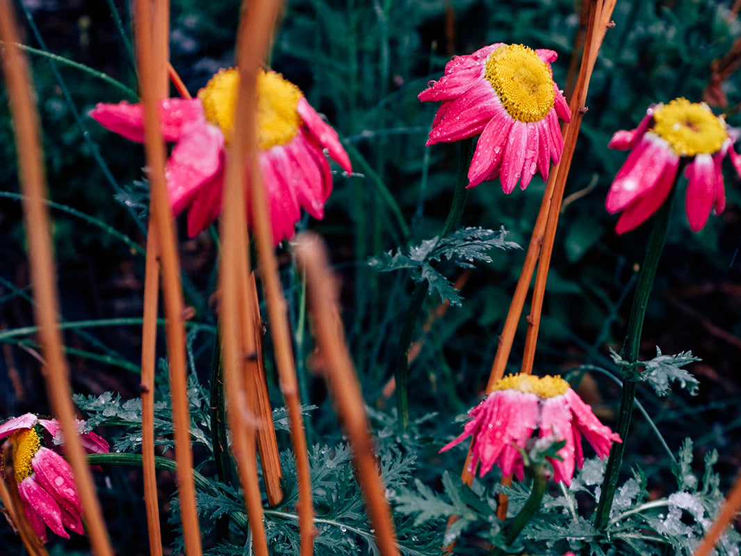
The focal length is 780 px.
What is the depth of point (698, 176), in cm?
21.9
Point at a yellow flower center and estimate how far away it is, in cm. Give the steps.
Position in the image: (268, 106)
Edge pixels: (199, 91), (300, 118)
Size in the image = √((300 - 199)² + (118 - 91)²) = 105 px
True size ≈ 2.9 cm
Depth = focal length · true size / size in the image = 780 · 2.9 / 105 = 21.5 cm
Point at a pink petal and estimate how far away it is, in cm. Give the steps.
Position in the image: (135, 117)
Edge pixels: (93, 118), (203, 115)
Size in the image = √((203 - 93)² + (118 - 115)²) = 110 px
True size ≈ 2.9 cm
Depth = focal length · true size / size in the image = 780 · 2.9 / 110 = 20.6 cm
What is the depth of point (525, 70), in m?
0.290
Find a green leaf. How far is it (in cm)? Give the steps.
Position in the image: (445, 251)
Edge pixels: (372, 268), (513, 241)
Size in the image = √((513 - 372)² + (268 - 241)²) = 144 px
True size ≈ 5.3 cm
Depth = focal length · true size / size in the image = 780 · 5.3 / 144 = 28.7 cm
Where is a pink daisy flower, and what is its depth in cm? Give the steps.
Position in the image: (213, 136)
Edge pixels: (90, 113), (350, 168)
Size in the image = √((350 - 90)² + (168 - 113)²) = 266 px
True size ≈ 7.1 cm
Depth = focal length · true size / size in the image = 780 · 7.1 / 266 = 20.8 cm
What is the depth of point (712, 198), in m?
0.220
